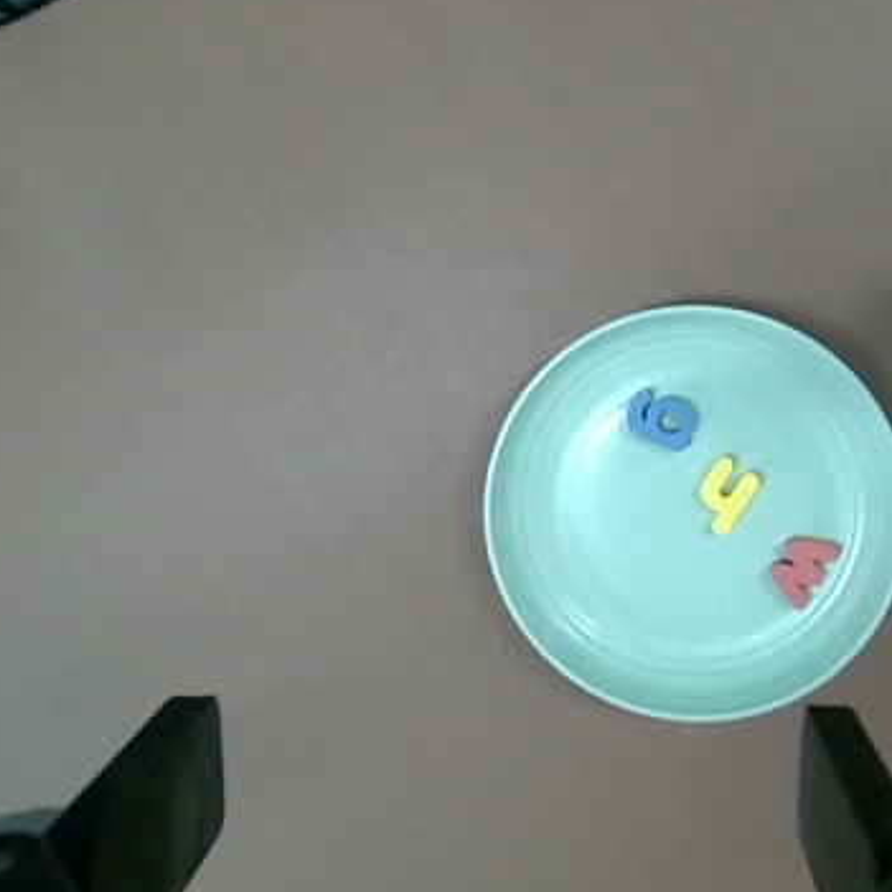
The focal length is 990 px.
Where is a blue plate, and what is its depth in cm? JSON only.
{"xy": [689, 598], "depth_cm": 48.5}
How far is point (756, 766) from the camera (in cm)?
49.7
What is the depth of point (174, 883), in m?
0.13
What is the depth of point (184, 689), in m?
0.53
